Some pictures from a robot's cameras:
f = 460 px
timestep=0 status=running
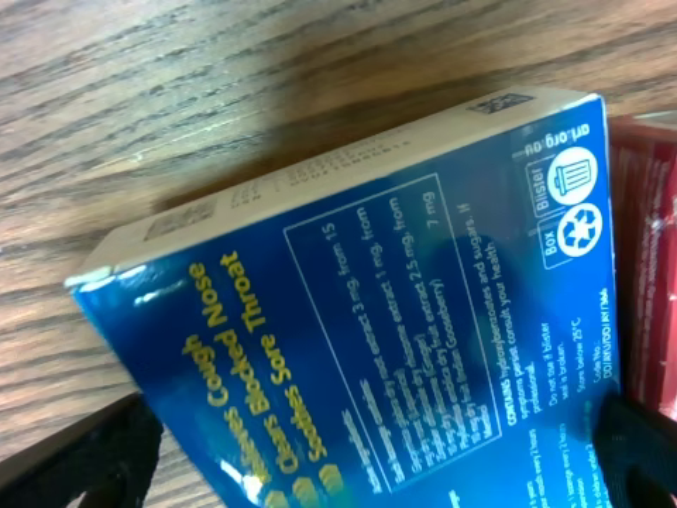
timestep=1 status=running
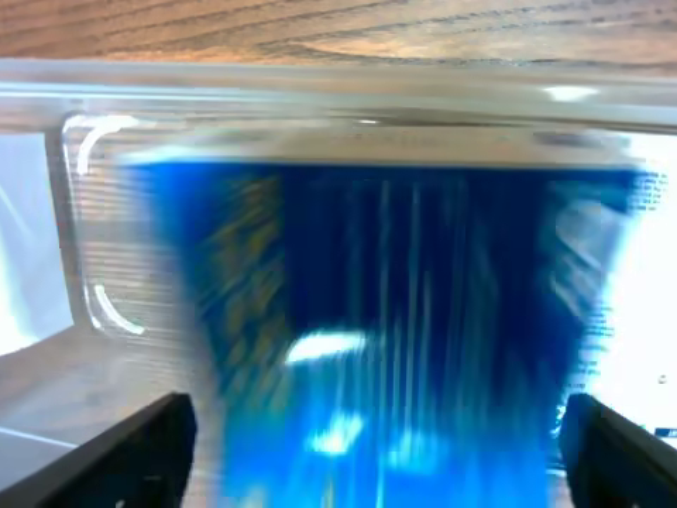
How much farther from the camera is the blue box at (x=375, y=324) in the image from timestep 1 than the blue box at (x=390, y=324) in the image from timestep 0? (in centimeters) 13.0cm
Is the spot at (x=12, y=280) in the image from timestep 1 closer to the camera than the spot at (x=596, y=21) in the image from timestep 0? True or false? false
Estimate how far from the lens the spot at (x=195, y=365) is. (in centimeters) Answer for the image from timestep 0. around 7.0cm
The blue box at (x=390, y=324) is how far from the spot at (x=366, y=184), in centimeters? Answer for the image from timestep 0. around 2.3cm
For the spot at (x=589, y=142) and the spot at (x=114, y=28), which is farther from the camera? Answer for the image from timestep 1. the spot at (x=114, y=28)
